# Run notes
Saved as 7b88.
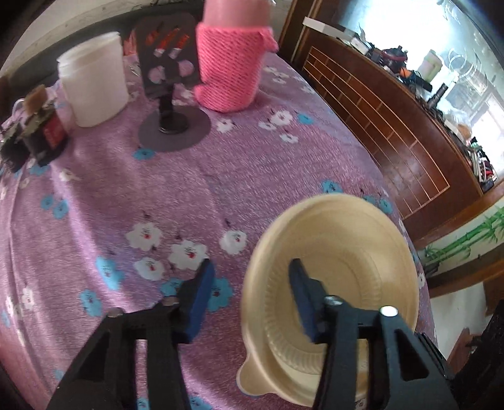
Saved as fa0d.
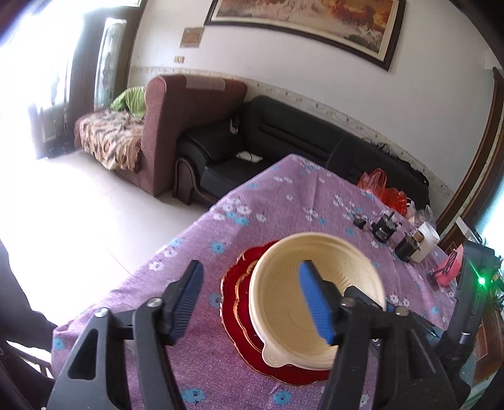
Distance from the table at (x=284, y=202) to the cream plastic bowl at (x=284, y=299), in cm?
27.7
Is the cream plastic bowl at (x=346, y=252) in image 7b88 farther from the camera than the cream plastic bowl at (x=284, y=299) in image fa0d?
no
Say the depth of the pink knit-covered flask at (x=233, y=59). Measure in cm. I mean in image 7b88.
14.4
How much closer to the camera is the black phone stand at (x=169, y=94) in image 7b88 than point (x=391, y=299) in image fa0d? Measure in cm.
14.4
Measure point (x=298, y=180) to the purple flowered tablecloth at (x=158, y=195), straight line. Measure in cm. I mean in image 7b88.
12.7
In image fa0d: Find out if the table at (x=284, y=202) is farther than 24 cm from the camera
yes
